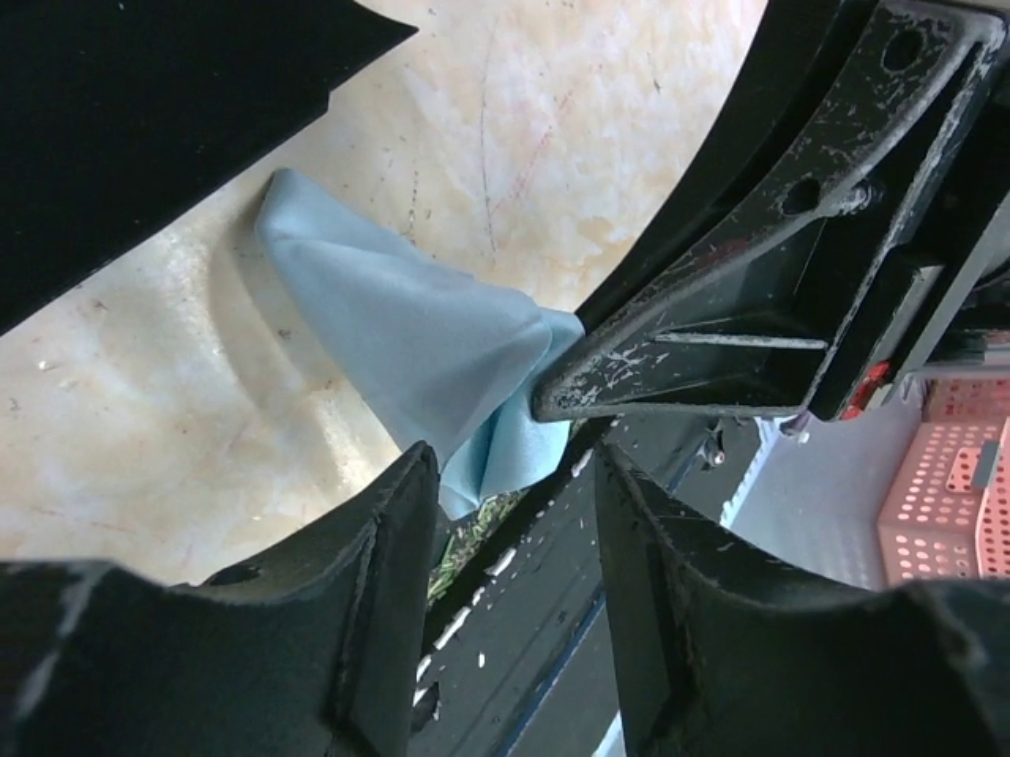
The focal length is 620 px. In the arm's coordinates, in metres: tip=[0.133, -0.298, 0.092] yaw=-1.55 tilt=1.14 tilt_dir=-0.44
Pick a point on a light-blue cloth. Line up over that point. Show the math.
Light-blue cloth: at (444, 350)
Going straight down, the gripper lands at: (463, 456)
Gap right in the image ≈ -0.008 m
Gap up in the image ≈ 0.027 m
Image right, in the arm's axes = (cos(yaw), sin(yaw)) = (cos(-1.55), sin(-1.55)) = (0.021, -1.000)
Image up, in the arm's axes = (-sin(yaw), cos(yaw)) = (1.000, 0.021)
Move = gap right * image right + gap up * image up = -0.008 * (0.021, -1.000) + 0.027 * (1.000, 0.021) = (0.027, 0.009) m
New position = tip + move = (0.133, -0.298) + (0.027, 0.009) = (0.160, -0.289) m
Distance to move = sqrt(0.027^2 + 0.009^2) = 0.028 m
Lined up already (within 0.02 m)? 0.028 >= 0.02, so no
